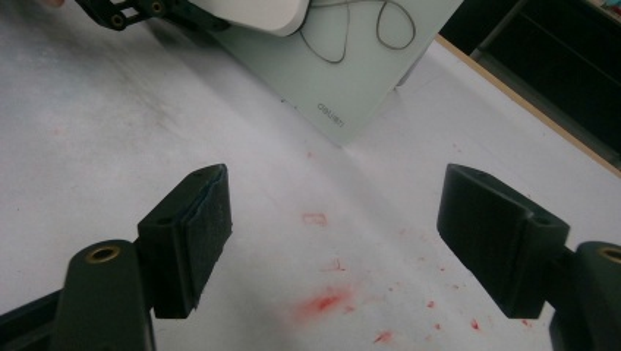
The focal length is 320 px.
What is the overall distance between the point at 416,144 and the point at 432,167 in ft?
0.077

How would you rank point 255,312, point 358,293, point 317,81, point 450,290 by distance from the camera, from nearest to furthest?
point 255,312 → point 358,293 → point 450,290 → point 317,81

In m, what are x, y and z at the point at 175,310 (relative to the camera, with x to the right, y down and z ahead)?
(-0.029, 0.029, 0.068)

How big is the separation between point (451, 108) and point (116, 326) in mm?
333

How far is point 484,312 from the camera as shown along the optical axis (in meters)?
0.180

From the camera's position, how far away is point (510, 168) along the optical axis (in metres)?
0.293

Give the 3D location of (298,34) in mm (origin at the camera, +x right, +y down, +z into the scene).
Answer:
(-8, -93, 209)

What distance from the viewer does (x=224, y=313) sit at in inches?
5.08

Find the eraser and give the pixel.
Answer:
[255, 15]

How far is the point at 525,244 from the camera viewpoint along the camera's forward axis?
7.0cm

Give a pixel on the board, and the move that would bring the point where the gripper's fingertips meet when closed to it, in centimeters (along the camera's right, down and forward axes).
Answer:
[344,81], offset (1.4, -6.7, 9.2)

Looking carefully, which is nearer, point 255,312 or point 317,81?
point 255,312

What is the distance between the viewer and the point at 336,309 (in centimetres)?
14.8

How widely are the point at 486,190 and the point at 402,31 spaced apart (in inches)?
5.20

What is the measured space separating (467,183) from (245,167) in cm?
12.0

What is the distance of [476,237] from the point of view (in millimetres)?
85

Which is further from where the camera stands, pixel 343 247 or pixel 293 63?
pixel 293 63

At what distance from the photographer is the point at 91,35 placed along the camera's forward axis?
0.194 meters

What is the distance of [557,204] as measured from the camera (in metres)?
0.288
